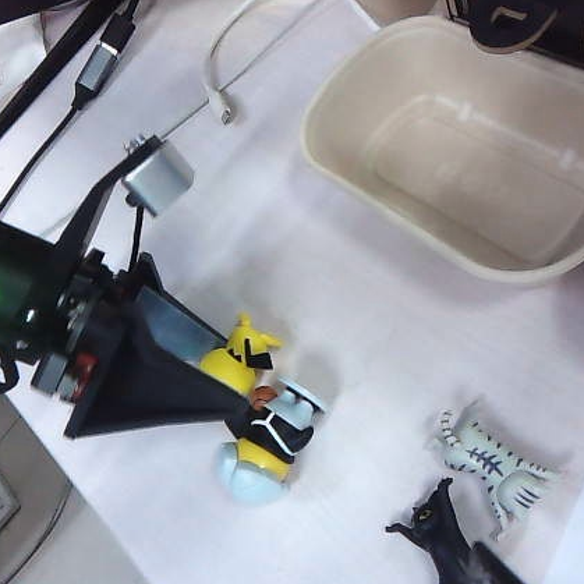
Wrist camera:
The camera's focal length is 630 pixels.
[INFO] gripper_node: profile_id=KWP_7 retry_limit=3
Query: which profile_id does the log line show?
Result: The profile_id is KWP_7.
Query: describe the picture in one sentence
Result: A black gripper reaches toward small toy figures on a white surface, with an empty beige tub and some cables nearby.
Query: Current distance from fingertips to the grey-white striped doll located at (x=489, y=467) in m? Answer in JSON.
Result: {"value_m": 0.224}
Query: Estimate the straight-line distance from the gripper tips to the black spiky doll located at (x=445, y=544). Give it in m. Answer in JSON.
Result: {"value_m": 0.217}
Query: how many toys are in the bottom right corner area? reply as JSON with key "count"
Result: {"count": 2}
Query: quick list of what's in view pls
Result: gripper, toy figures, beige tub, cables
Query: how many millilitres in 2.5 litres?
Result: 2500 mL
